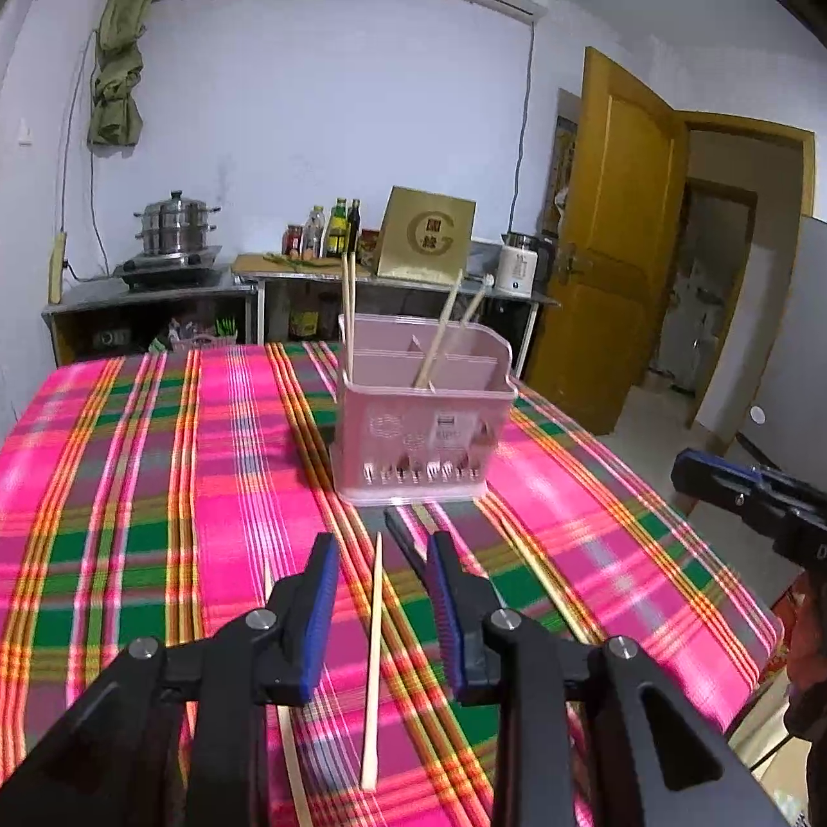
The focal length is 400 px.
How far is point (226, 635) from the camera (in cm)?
7.2
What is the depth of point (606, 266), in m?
1.433
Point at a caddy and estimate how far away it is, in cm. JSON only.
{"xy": [425, 425], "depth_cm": 31.5}
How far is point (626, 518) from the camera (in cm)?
36.3
